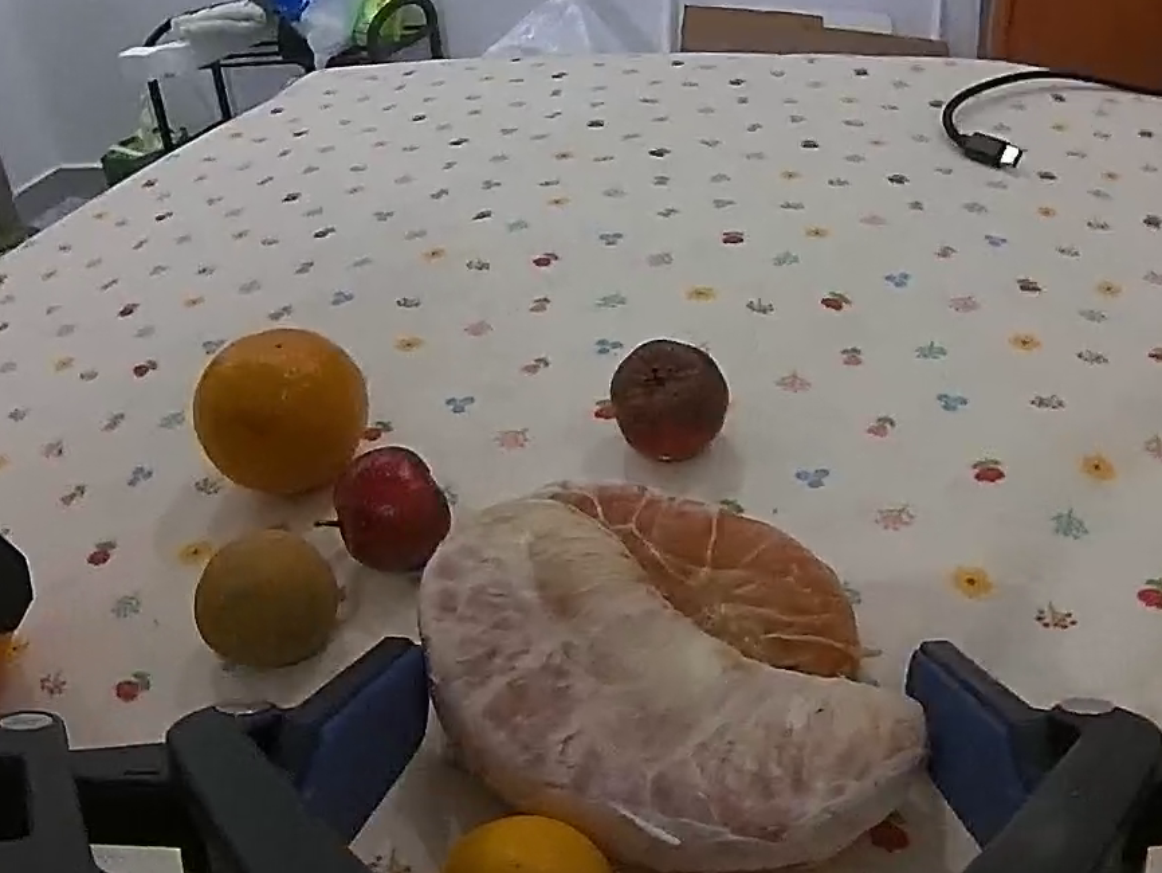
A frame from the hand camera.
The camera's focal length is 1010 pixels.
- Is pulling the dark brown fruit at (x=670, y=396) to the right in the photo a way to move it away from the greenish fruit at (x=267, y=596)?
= yes
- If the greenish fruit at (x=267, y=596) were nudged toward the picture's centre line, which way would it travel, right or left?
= right
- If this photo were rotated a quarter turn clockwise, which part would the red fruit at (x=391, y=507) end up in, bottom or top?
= top
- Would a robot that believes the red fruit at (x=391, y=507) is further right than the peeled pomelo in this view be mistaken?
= yes
